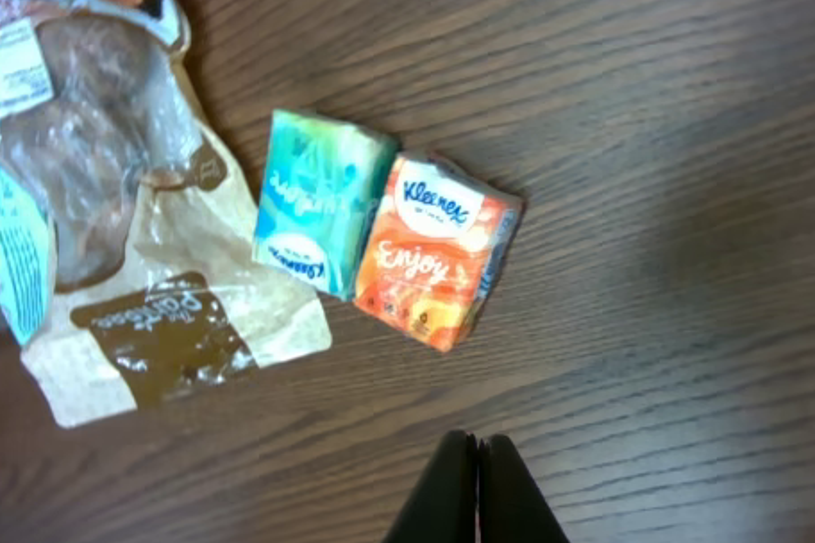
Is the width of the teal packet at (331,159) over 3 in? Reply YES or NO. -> NO
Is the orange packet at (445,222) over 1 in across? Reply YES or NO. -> YES
